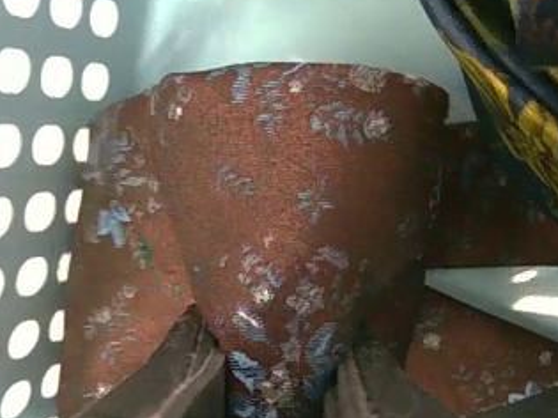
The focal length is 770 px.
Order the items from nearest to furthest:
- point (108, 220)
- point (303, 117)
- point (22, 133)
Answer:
1. point (303, 117)
2. point (22, 133)
3. point (108, 220)

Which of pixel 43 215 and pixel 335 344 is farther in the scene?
pixel 43 215

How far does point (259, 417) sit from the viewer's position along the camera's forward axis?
111 millimetres

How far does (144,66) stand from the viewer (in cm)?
20.0

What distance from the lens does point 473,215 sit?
0.177 meters

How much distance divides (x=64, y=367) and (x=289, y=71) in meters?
0.116

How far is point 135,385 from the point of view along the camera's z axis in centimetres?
10.0

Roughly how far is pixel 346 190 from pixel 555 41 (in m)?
0.036

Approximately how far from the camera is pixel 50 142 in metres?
0.171

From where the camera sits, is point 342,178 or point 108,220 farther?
point 108,220

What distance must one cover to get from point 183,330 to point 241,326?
1.8cm

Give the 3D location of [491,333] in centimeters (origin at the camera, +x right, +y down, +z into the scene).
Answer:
(5.1, 3.0, 18.4)

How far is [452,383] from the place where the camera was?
18.0 centimetres

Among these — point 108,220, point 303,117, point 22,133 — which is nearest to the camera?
point 303,117

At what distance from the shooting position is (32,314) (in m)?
0.179

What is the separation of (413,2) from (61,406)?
0.438 feet

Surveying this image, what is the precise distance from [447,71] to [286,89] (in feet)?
0.278

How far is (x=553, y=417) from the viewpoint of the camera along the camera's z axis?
0.171 m

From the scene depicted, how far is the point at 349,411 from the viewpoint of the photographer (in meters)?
0.091

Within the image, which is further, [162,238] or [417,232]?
[162,238]

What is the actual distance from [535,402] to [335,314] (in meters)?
0.088

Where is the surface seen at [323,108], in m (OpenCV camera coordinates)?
(0.006, -0.014, 0.110)

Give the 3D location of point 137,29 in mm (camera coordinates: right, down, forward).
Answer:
(-35, -45, 195)
